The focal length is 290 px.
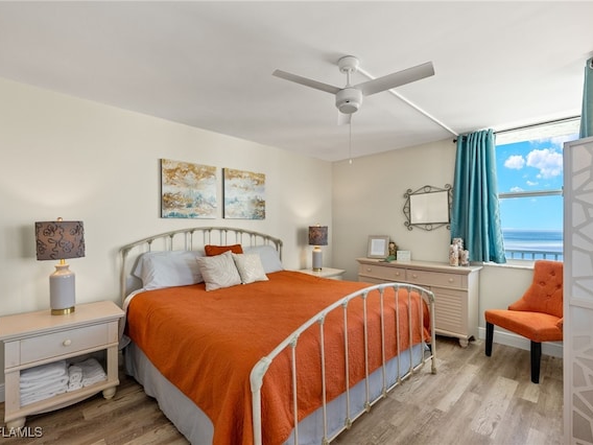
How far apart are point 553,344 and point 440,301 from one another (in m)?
1.14

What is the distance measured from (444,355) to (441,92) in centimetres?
260

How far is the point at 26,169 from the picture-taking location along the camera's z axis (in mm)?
2461

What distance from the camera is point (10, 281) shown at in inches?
93.4

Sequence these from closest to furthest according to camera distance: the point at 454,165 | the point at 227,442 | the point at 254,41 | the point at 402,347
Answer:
1. the point at 227,442
2. the point at 254,41
3. the point at 402,347
4. the point at 454,165

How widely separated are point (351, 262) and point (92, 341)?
144 inches

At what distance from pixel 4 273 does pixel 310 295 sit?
2442 mm

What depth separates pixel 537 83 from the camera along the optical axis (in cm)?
228

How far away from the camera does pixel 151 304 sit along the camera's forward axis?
2359 mm

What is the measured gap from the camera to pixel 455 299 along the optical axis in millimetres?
3296

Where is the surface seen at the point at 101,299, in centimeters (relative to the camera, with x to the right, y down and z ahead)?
(-182, 72, 278)

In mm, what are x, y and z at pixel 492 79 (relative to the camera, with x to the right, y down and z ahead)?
(1553, -1127, 2246)

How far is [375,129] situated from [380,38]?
169 cm

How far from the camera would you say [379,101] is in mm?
2665

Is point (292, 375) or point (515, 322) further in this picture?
point (515, 322)

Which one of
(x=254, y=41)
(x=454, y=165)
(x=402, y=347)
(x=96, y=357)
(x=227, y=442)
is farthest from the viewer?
(x=454, y=165)

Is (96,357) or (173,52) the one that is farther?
(96,357)

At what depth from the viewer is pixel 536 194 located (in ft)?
10.5

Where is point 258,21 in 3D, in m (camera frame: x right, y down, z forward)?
(-0.21, -1.13, 1.64)

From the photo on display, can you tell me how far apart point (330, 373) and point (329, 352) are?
0.40 feet

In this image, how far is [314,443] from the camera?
165 centimetres

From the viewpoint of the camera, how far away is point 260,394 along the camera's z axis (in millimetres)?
1290

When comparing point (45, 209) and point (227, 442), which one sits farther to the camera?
point (45, 209)
